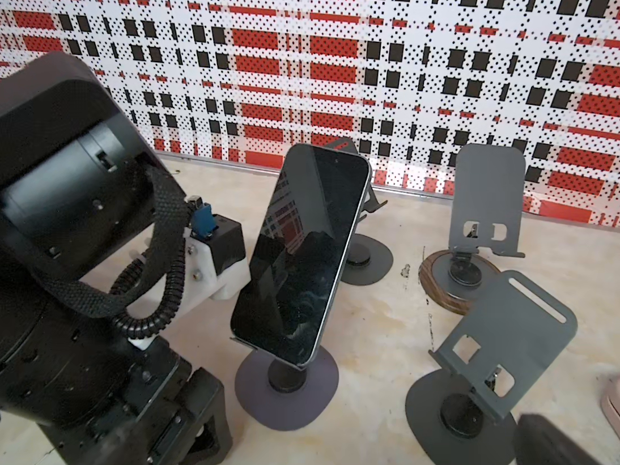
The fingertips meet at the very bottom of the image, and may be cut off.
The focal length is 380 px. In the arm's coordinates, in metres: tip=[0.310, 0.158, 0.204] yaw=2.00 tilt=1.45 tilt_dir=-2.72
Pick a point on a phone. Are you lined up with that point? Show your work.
Phone: pixel (304, 254)
Where the gripper would land if lowered vertically: below the picture
Offset right in the picture ≈ -0.012 m
Offset up in the picture ≈ 0.171 m
Picture right, in the arm's axes = (cos(yaw), sin(yaw)) = (cos(2.00), sin(2.00)) = (-0.416, 0.909)
Picture up, in the arm's axes = (-sin(yaw), cos(yaw)) = (-0.909, -0.416)
Move = offset right · picture right + offset up · picture up = -0.012 · (-0.416, 0.909) + 0.171 · (-0.909, -0.416) = (-0.150, -0.082) m
New position = tip + move = (0.310, 0.158) + (-0.150, -0.082) = (0.160, 0.076) m
Length of the move = √((-0.150)² + (-0.082)²) = 0.171 m
Lined up (within 0.02 m)? 0.171 ≥ 0.02, so no
